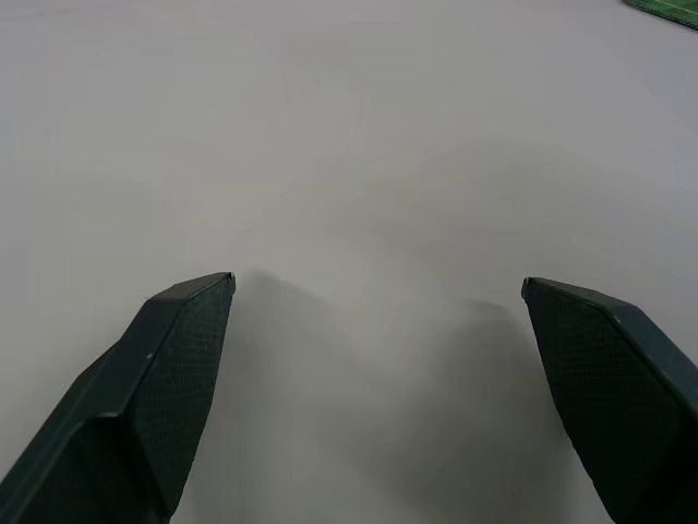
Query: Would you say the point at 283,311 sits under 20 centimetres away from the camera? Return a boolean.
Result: true
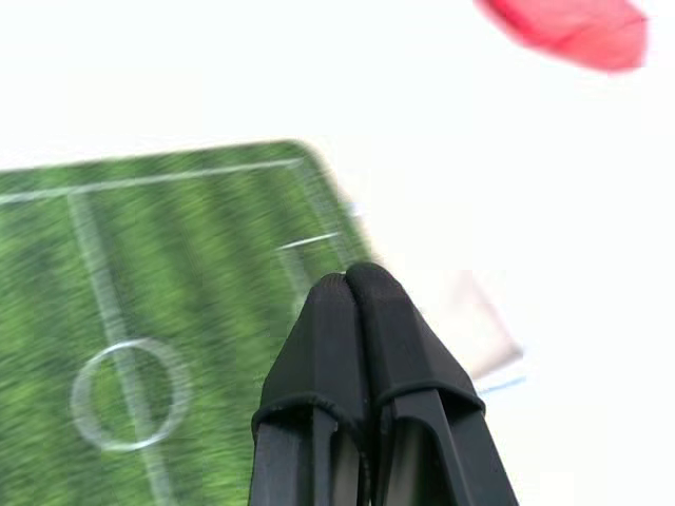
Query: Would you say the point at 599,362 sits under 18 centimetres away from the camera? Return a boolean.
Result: false
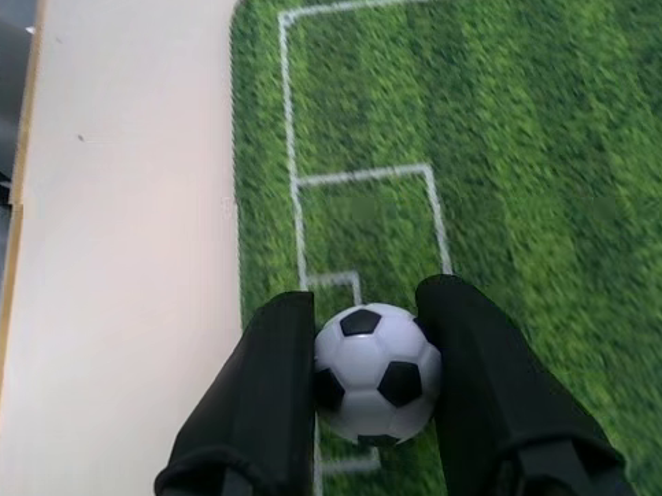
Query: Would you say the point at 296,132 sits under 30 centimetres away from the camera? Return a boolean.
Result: true
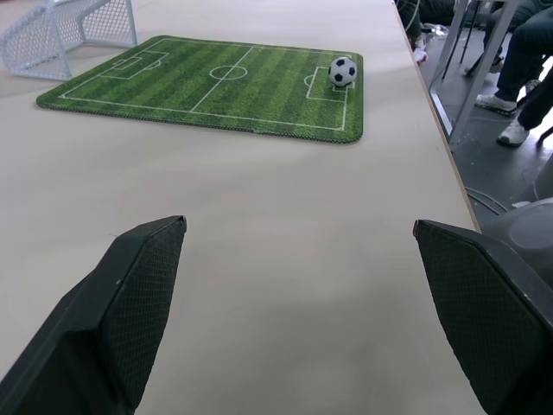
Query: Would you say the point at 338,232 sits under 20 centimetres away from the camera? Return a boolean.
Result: true
